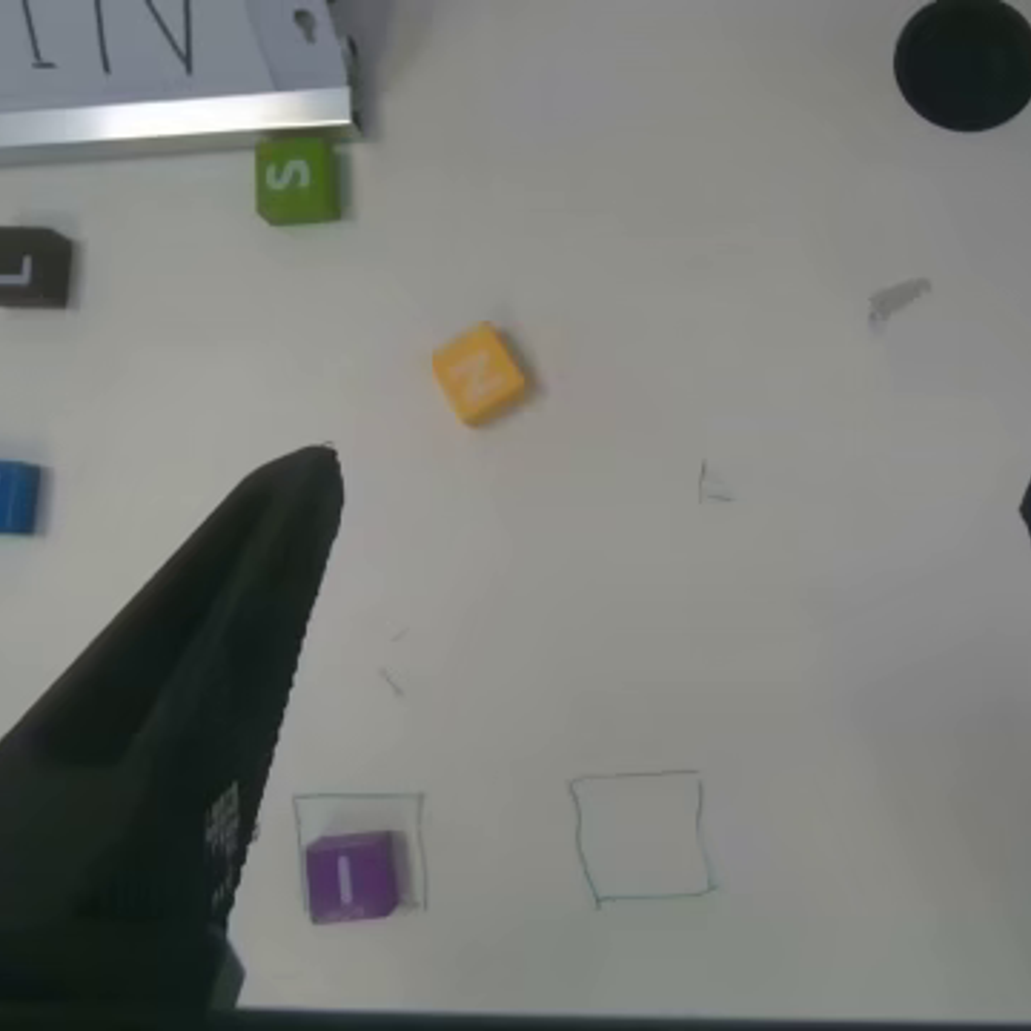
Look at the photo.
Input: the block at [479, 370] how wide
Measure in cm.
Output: 2.9 centimeters.
